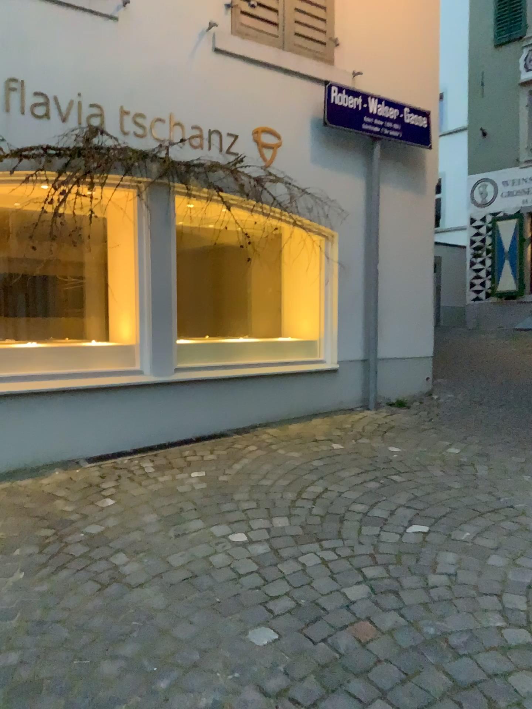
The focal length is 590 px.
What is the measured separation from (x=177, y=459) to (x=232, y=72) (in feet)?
9.32

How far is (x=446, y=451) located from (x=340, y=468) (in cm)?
78

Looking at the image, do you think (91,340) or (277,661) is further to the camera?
(91,340)

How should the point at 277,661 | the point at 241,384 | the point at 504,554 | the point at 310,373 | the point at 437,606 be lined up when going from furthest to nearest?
the point at 310,373 → the point at 241,384 → the point at 504,554 → the point at 437,606 → the point at 277,661

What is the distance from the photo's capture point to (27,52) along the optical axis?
11.5ft

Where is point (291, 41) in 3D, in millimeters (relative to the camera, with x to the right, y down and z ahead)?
(205, -2404, 4629)

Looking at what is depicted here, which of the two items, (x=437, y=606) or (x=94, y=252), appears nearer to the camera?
(x=437, y=606)

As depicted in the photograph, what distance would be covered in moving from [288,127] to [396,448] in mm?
2643

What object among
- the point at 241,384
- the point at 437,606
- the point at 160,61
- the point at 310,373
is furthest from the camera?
the point at 310,373

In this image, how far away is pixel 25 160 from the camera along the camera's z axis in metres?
3.36

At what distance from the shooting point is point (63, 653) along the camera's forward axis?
1896 mm

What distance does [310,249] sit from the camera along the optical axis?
4.79 m

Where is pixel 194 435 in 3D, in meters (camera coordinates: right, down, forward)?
(-0.51, 0.64, 4.24)

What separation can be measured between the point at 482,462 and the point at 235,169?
8.73 ft

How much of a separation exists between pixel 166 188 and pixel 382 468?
2.37 meters

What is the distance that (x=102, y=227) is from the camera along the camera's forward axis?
3.96m

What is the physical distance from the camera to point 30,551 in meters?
2.55

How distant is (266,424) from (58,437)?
1551mm

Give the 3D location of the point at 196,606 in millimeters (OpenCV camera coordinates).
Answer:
(-250, 953, 2156)

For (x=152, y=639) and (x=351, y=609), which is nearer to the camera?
(x=152, y=639)

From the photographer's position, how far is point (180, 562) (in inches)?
97.0

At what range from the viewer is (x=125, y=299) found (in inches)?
164

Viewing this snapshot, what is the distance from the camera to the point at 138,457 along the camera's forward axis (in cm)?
373
